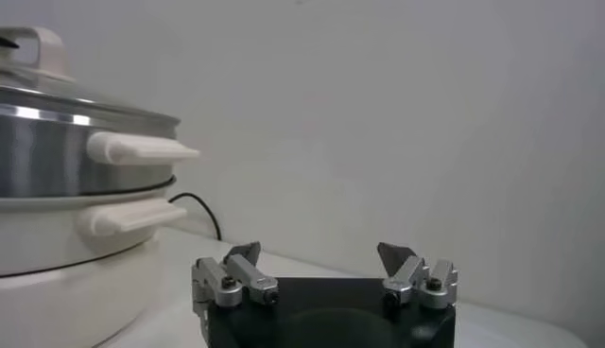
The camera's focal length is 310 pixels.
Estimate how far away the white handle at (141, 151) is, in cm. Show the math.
Real span: about 8.6 cm
Edges: (87, 145), (194, 157)
Apparent span = sqrt((194 - 87)^2 + (157 - 145)^2) = 108 px
Distance = focal length * real span / apparent span = 310 * 8.6 / 108 = 24.7 cm
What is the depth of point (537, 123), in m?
0.449
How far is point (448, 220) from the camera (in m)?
0.494
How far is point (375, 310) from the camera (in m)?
0.140
